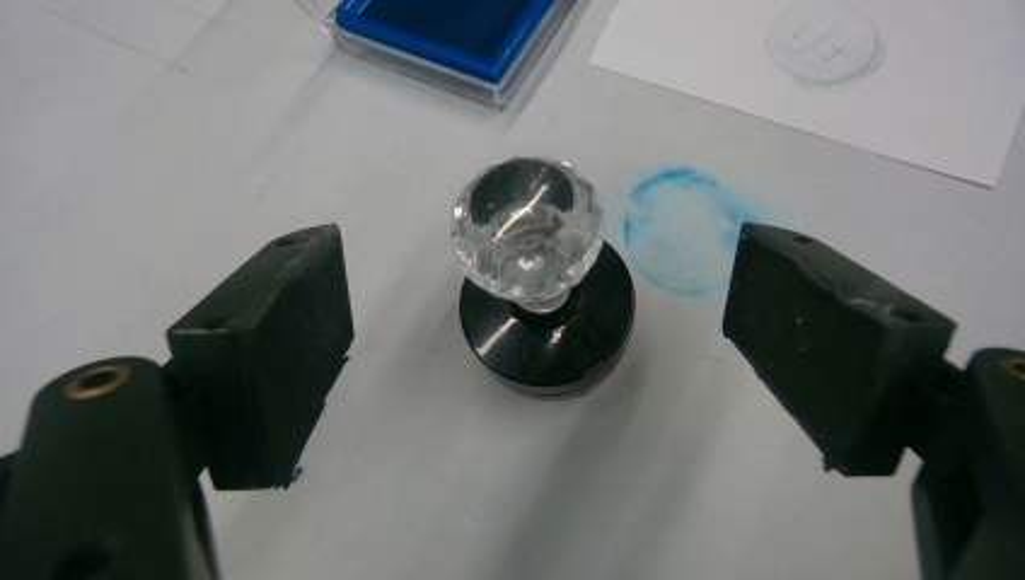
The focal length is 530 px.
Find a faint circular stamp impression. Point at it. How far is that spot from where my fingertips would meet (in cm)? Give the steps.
Where the fingertips would meet: at (536, 267), depth ≈ 10.8 cm
Faint circular stamp impression: at (823, 37), depth ≈ 20.4 cm
Forward = object depth - fingertip depth = 20.4 - 10.8 = 9.6 cm
Right of the fingertips ≈ 11.7 cm
Down from the fingertips ≈ -9.5 cm
Straight-line distance = √(forward² + right² + down²) = √(9.6² + 11.7² + (-9.5)²) = 17.9 cm
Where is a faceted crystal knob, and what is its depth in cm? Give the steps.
Position in the image: (528, 211)
Edge pixels: (483, 289), (571, 167)
Apparent size = √((571 - 483)² + (289 - 167)²) = 150 px
Physical size ≈ 3.3 cm
Depth = focal length × physical size / apparent size = 530 × 3.3 / 150 = 11.7 cm
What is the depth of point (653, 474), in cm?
15.7
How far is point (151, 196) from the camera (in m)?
0.220
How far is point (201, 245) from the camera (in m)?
0.208
